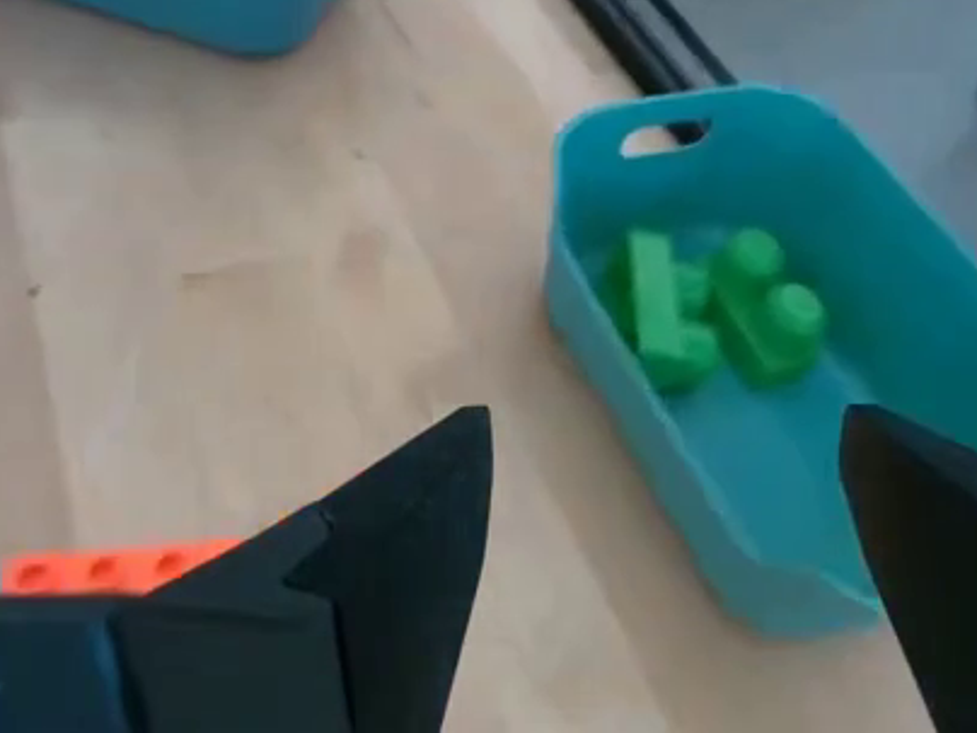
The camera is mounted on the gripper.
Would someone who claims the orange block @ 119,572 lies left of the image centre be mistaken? No
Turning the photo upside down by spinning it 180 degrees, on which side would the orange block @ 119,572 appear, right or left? Right
